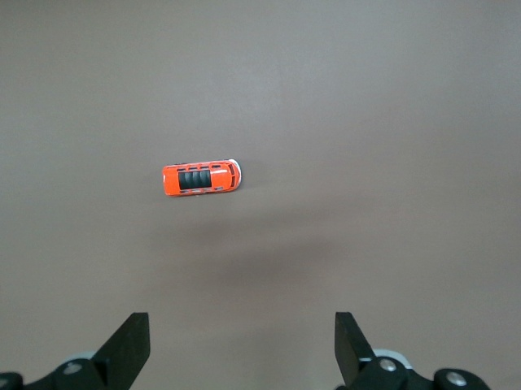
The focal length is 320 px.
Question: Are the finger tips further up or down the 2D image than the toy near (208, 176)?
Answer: Down.

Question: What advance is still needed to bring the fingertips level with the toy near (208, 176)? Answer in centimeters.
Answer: 33.5 cm.

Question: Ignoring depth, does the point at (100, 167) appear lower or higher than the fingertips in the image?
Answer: Higher.

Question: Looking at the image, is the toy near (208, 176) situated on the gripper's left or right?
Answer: Left.

